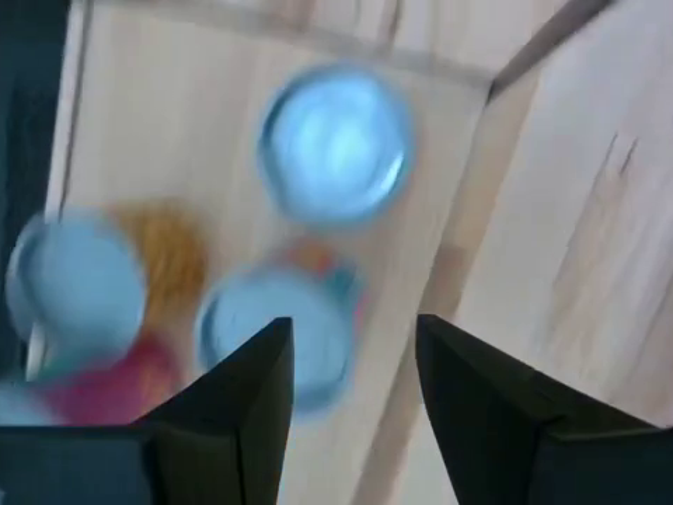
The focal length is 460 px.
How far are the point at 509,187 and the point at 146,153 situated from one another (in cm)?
19.2

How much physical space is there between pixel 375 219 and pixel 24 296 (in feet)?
0.52

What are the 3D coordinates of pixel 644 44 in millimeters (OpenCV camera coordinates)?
(150, -102, 230)

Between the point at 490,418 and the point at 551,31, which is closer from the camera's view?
the point at 490,418

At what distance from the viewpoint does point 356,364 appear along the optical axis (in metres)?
0.23

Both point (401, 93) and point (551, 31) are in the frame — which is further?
point (551, 31)

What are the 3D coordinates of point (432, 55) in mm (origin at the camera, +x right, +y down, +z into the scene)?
(50, -104, 244)

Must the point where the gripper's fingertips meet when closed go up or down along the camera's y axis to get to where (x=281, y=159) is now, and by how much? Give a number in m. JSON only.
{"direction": "up", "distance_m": 0.059}

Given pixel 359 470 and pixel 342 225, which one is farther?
pixel 359 470

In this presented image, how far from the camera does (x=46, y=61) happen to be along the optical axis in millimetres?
1063

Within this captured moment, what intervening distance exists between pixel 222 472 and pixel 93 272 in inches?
6.27

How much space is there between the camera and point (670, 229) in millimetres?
242

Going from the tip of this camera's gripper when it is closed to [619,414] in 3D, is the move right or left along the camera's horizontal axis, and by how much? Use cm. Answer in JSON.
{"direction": "right", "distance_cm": 3.5}

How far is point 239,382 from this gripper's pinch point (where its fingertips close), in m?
0.04

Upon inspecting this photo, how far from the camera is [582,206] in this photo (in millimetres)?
246

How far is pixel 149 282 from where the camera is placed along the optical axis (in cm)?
18.5

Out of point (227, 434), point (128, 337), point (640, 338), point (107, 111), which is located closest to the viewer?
point (227, 434)

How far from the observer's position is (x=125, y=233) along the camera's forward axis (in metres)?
0.19

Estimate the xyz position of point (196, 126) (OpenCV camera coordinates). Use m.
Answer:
(-0.069, -0.062, 0.221)

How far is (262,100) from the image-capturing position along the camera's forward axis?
21.5cm

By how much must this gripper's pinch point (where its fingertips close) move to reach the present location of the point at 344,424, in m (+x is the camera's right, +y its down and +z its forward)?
(0.000, 0.070, 0.127)

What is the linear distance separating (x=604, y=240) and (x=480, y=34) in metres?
0.13

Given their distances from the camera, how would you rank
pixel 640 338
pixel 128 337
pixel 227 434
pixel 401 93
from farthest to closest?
1. pixel 640 338
2. pixel 401 93
3. pixel 128 337
4. pixel 227 434

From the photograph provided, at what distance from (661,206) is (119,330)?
0.882ft

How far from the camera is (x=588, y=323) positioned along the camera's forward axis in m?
0.26

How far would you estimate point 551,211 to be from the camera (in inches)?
9.80
